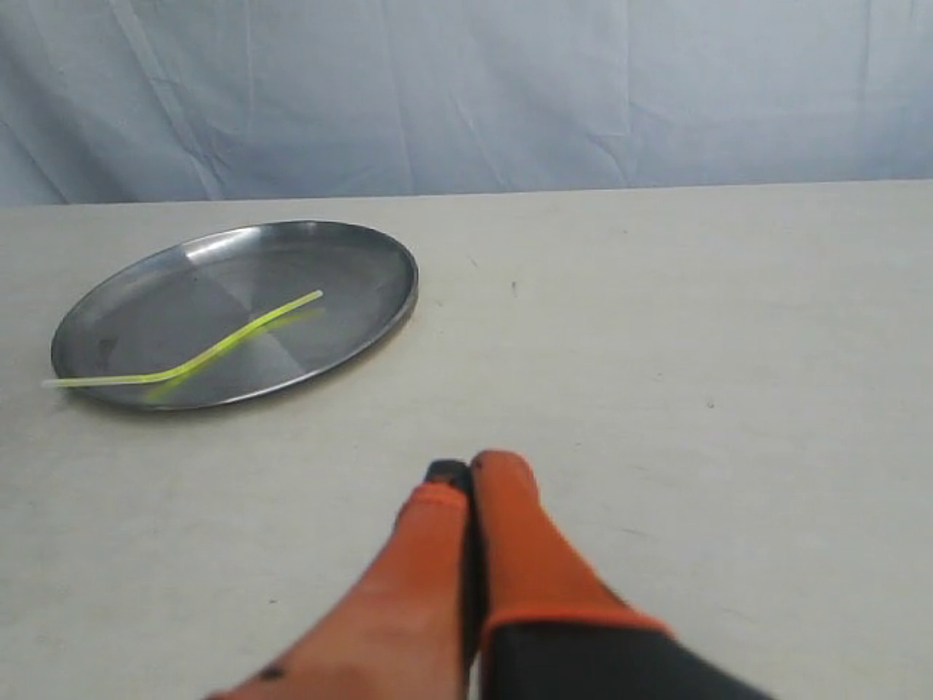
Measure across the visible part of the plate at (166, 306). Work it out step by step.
True size ≈ 26.1 cm
Opposite edges: (53, 363), (415, 267)
Apparent size = √((415 - 53)² + (363 - 267)²) = 375 px
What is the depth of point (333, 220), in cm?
69.2
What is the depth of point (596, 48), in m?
0.73
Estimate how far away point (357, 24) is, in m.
0.77
